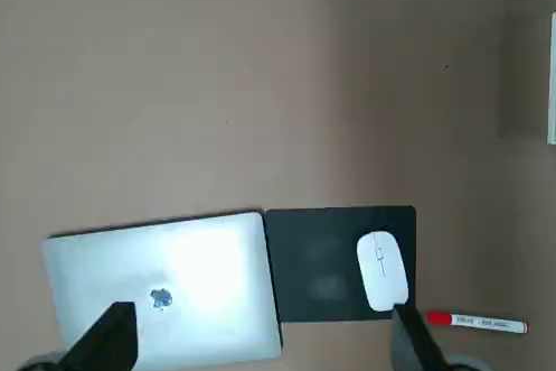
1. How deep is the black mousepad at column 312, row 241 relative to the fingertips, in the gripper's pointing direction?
I'd say 43.3 centimeters.
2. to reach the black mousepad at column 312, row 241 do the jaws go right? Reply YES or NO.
YES.
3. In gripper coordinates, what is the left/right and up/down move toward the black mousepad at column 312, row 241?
Shift 3.1 centimeters to the right and 10.5 centimeters down.
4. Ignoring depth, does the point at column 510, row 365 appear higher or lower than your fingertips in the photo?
The point at column 510, row 365 is lower in the photo.
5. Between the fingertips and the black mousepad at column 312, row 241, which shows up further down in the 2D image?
The fingertips are further down in the 2D image.
